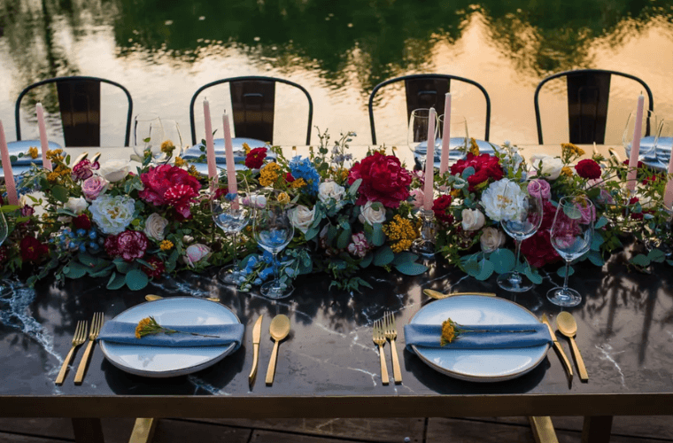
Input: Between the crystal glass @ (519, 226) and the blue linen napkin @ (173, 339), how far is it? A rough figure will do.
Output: about 0.7m
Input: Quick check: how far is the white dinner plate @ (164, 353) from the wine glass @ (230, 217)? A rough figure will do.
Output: about 0.3m
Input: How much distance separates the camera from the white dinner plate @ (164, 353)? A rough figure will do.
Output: about 1.9m
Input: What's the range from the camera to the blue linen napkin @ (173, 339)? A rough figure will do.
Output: about 1.9m
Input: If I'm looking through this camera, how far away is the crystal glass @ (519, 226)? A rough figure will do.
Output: about 2.0m
